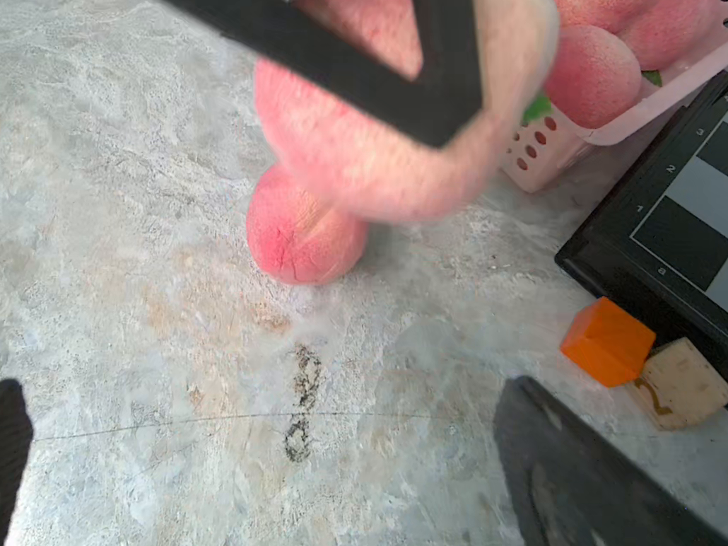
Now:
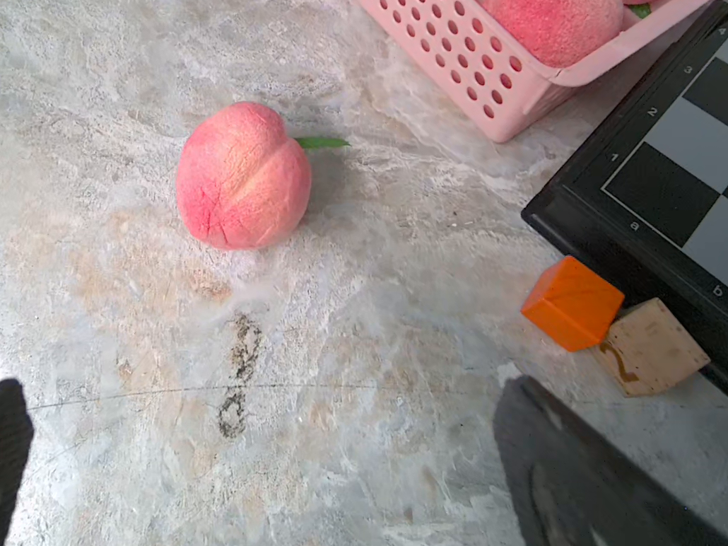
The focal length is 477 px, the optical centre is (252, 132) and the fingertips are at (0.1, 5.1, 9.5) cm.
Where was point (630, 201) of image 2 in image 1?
[656, 248]
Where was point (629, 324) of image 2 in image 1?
[661, 361]
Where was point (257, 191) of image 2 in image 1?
[327, 230]
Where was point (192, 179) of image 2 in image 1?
[268, 219]
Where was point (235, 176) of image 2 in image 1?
[307, 217]
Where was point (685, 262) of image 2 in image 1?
[709, 304]
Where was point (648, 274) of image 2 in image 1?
[676, 315]
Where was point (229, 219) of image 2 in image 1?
[300, 256]
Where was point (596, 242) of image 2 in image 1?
[627, 286]
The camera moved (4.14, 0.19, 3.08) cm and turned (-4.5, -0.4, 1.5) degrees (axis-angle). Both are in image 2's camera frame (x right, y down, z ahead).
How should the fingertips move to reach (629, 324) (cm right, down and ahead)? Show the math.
Same point in image 1: (661, 361)
Lens distortion: small, but non-square pixels can throw off triangulation
Estimated depth: about 22.7 cm
Right of the camera: about 18.0 cm
Down from the camera: about 8.6 cm
Offset = (right, down, depth) - fingertips = (18.0, 8.6, 22.7) - (0.1, 5.1, 9.5) = (17.9, 3.5, 13.2) cm
Between the fingers? no
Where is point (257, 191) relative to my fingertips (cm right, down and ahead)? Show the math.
Same point in image 1: (327, 230)
Lens distortion: small
With the camera's turn undone = (327, 230) rotated by (4.5, 0.4, -1.5) degrees = (331, 190)
Disparity in x = 331 - 257 = 74 px
Pixels from centre = 331 - 252 = 79 px
Depth = (focal length * move right - pixels from centre * move ahead) / disparity = (477 * 4.14 - 79 * 3.08) / 74 = (1974.78 - 243.32) / 74 = 1731.46 / 74 = 23.4 cm
Right of the camera: about 0.3 cm
Down from the camera: about 2.7 cm
Offset = (right, down, depth) - fingertips = (0.3, 2.7, 23.4) - (0.1, 5.1, 9.5) = (0.2, -2.4, 13.9) cm
Between the fingers? no
